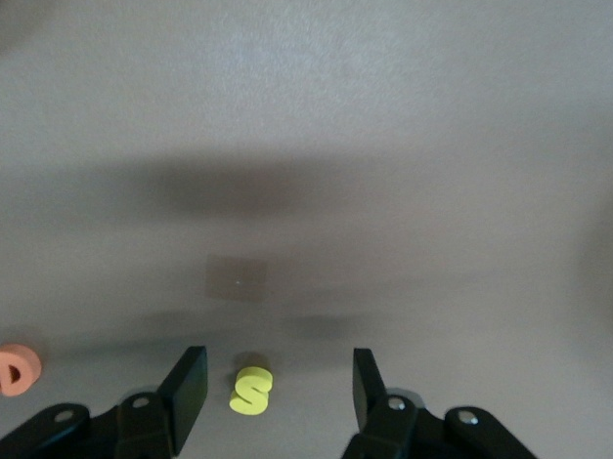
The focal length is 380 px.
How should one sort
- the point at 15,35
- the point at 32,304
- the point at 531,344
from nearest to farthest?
the point at 15,35 → the point at 32,304 → the point at 531,344

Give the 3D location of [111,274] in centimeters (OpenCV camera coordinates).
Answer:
(-9.6, 2.2, 18.5)

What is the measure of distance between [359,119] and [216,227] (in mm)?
84

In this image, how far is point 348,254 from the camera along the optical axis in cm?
19.1

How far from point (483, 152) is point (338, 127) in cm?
7.2

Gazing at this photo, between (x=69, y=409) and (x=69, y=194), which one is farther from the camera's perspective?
(x=69, y=194)

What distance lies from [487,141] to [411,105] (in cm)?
4.2

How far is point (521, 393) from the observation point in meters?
0.221

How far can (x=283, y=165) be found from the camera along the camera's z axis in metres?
0.178

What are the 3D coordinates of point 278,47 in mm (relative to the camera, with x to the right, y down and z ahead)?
(-12, -80, 164)

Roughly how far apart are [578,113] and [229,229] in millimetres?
178

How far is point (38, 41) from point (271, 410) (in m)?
0.211

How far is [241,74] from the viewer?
166 millimetres

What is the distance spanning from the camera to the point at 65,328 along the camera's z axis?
7.51 inches

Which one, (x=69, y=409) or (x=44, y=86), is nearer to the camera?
(x=69, y=409)

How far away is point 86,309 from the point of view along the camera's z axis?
0.189 metres

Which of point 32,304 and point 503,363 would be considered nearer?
point 32,304

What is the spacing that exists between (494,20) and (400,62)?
0.151 feet

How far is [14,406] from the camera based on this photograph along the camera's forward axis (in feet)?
0.656

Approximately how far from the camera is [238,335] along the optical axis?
0.198m

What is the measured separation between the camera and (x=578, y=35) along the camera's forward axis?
172mm

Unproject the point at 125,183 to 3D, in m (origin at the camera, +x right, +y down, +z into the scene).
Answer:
(-0.084, -0.021, 0.174)

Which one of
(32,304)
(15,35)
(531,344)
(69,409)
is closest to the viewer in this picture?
(69,409)
